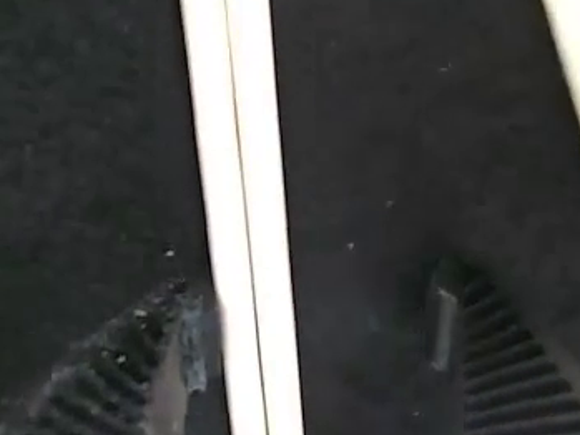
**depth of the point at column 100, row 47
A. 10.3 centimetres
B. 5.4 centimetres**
A

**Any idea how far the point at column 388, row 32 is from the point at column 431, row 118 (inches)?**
0.6 inches.

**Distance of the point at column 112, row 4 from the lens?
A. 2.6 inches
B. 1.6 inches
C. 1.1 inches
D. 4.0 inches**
D

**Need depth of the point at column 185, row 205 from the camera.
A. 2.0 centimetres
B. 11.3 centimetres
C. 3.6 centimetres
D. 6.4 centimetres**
B

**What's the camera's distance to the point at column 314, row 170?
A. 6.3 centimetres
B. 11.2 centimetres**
B

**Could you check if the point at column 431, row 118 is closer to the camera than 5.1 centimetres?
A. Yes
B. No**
B

